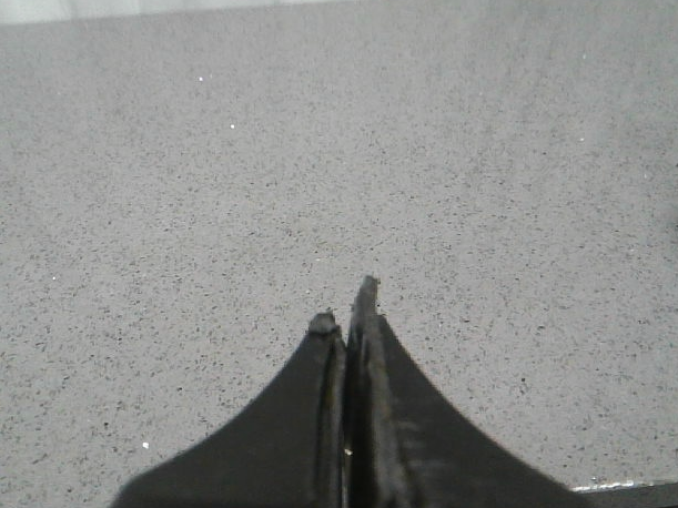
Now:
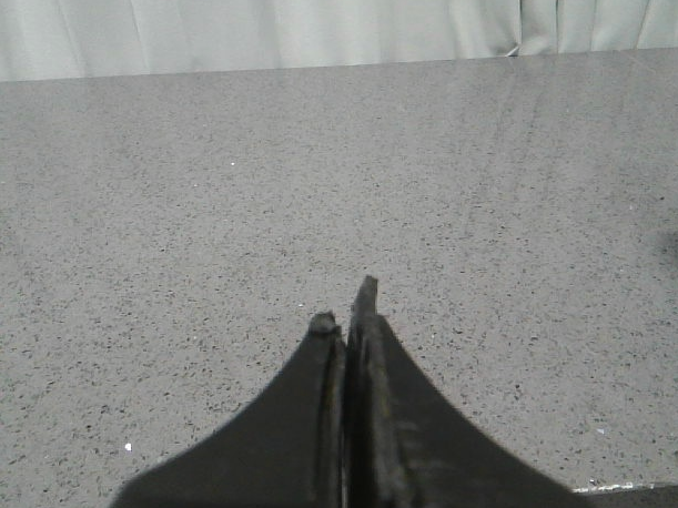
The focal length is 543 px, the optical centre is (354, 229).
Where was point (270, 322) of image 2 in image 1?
[278, 310]
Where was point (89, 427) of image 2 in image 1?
[106, 424]
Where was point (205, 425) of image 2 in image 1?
[219, 422]
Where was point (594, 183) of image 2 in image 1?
[608, 146]
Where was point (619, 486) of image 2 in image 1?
[620, 484]
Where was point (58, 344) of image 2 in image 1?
[69, 336]
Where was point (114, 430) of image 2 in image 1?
[131, 428]
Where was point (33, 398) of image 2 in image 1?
[50, 394]
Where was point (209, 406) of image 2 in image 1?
[221, 402]
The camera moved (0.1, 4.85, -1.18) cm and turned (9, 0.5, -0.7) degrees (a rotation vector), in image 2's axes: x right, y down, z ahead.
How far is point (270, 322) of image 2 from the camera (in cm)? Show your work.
In image 1: (278, 310)
Lens distortion: small
Corrected for the turn = (278, 310) rotated by (-9, -0.5, 0.7) degrees = (269, 399)
Disparity in y = 399 − 322 = 77 px
Pixels from centre = 399 − 229 = 170 px
Depth = (focal length × move down − pixels from centre × move ahead) ÷ disparity = (543 × 4.85 − 170 × (-1.18)) ÷ 77 = (2633.55 − (-200.6)) ÷ 77 = 2834.15 ÷ 77 = 36.8 cm
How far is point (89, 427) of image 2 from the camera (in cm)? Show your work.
In image 1: (106, 424)
Lens distortion: small
Corrected for the turn = (106, 424) rotated by (-9, -0.5, 0.7) degrees = (79, 525)
Disparity in y = 525 − 427 = 98 px
Pixels from centre = 525 − 229 = 296 px
Depth = (focal length × move down − pixels from centre × move ahead) ÷ disparity = (543 × 4.85 − 296 × (-1.18)) ÷ 98 = (2633.55 − (-349.28)) ÷ 98 = 2982.83 ÷ 98 = 30.4 cm
